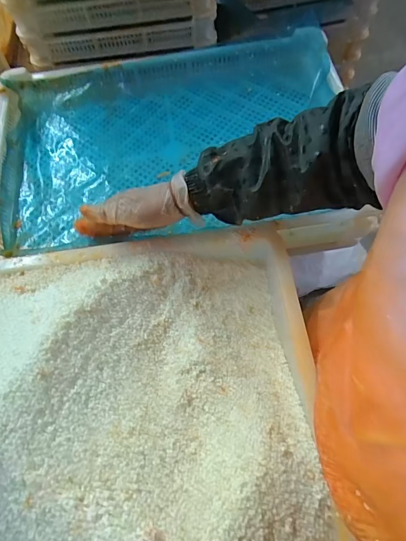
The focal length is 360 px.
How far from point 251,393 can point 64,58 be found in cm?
80.8

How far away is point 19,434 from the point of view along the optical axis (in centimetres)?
34.0

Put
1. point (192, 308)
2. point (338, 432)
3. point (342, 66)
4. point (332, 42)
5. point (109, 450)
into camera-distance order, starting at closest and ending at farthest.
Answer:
point (338, 432), point (109, 450), point (192, 308), point (332, 42), point (342, 66)

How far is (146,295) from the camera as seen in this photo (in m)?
0.468

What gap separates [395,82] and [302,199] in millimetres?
137

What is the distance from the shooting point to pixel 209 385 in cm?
43.5

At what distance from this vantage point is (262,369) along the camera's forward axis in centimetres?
45.0

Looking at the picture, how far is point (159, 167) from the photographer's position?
0.604 m

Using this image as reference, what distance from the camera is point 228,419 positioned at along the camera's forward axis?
0.412m

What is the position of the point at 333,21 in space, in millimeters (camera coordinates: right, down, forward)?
(321, -613, 871)

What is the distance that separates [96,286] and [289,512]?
312mm

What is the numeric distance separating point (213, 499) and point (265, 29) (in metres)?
0.944

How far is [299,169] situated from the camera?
38.1 centimetres

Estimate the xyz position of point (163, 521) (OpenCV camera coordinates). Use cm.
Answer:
(-3.7, 23.0, 34.2)

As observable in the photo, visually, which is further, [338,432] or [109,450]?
[109,450]

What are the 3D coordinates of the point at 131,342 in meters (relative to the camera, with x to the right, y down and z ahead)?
(-0.087, 0.087, 0.443)

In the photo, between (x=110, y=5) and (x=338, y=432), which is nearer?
(x=338, y=432)

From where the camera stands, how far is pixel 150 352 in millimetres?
450

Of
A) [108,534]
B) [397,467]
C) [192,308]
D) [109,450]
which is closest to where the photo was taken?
[397,467]

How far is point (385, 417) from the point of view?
0.763 ft

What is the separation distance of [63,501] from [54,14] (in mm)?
857

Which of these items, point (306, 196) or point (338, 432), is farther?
point (306, 196)

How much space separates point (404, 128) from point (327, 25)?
0.809 meters
